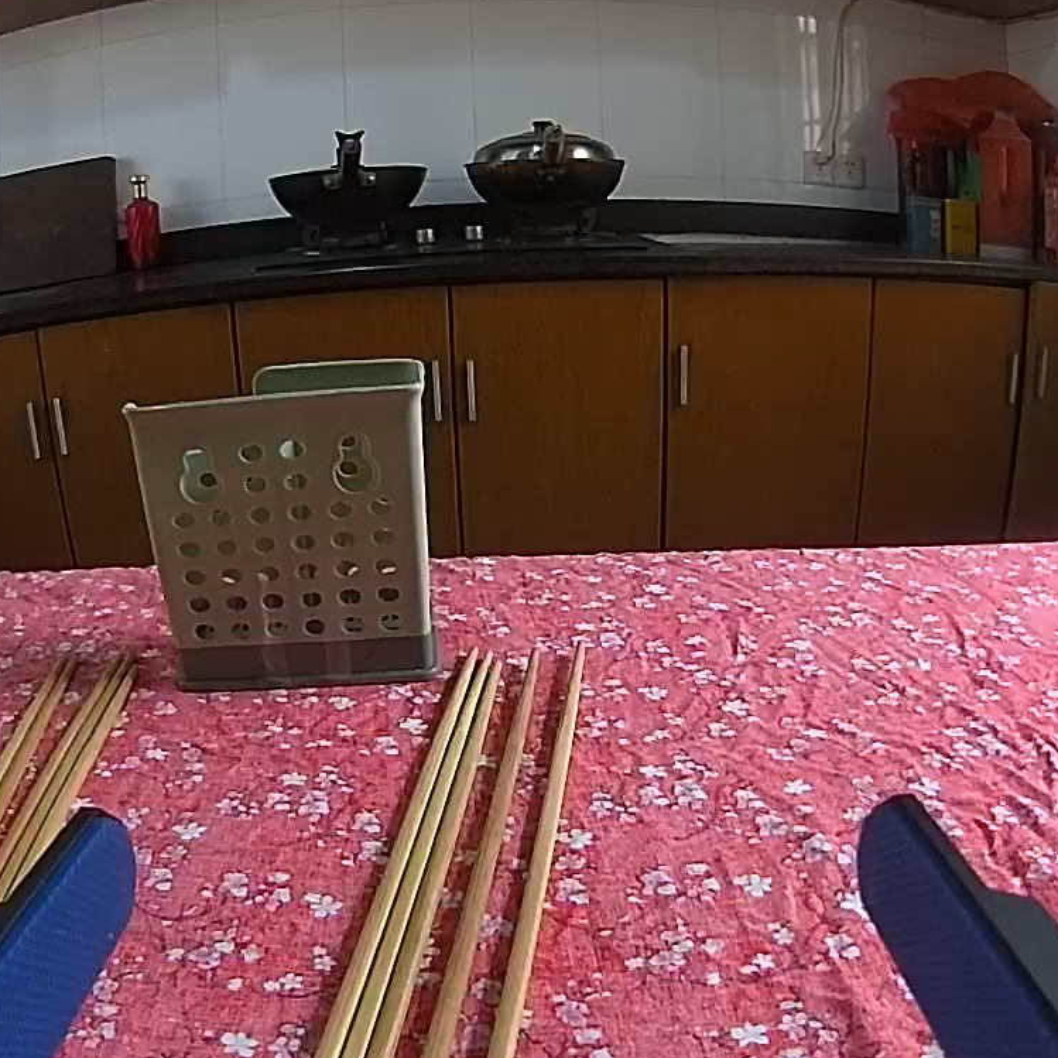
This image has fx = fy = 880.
Prompt: I'd like to know the width of the pale perforated utensil holder @ (284, 493). (in cm) Tell me briefly.
Response: Probably around 12.8 cm.

